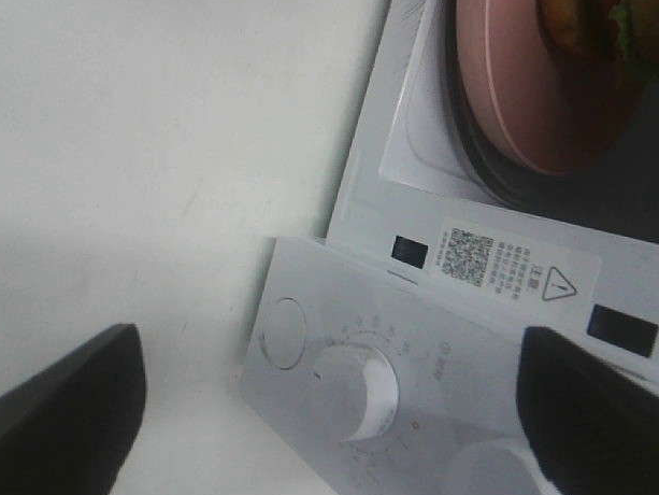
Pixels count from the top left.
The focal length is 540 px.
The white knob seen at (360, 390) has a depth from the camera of 0.215 metres.
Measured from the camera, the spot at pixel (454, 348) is 0.203 metres away.
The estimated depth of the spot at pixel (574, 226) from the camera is 0.178 metres.
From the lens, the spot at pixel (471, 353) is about 0.198 metres away.
